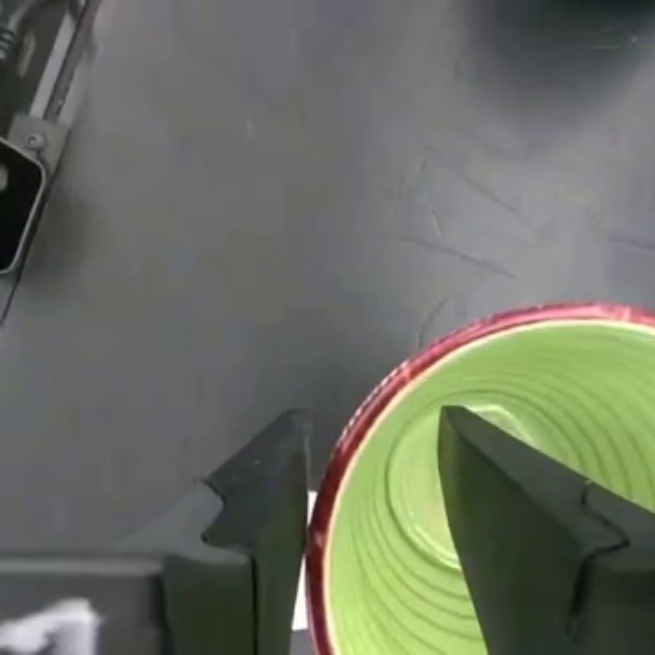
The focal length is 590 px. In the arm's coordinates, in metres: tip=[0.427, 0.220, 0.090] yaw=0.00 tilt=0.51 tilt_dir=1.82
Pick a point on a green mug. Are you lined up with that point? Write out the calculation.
Green mug: pixel (623, 390)
Where the gripper would land: (372, 428)
Error right in the image ≈ 0.044 m
Error up in the image ≈ 0.007 m
Image right, in the arm's axes = (cos(yaw), sin(yaw)) = (cos(0.00), sin(0.00)) = (1.000, 0.000)
Image up, in the arm's axes = (-sin(yaw), cos(yaw)) = (0.000, 1.000)
Move = error right × image right + error up × image up = 0.044 × (1.000, 0.000) + 0.007 × (0.000, 1.000) = (0.044, 0.007) m
New position = tip + move = (0.427, 0.220) + (0.044, 0.007) = (0.471, 0.227) m
Distance to move = √(0.044² + 0.007²) = 0.045 m
Lined up (within 0.02 m)? 0.045 ≥ 0.02, so no
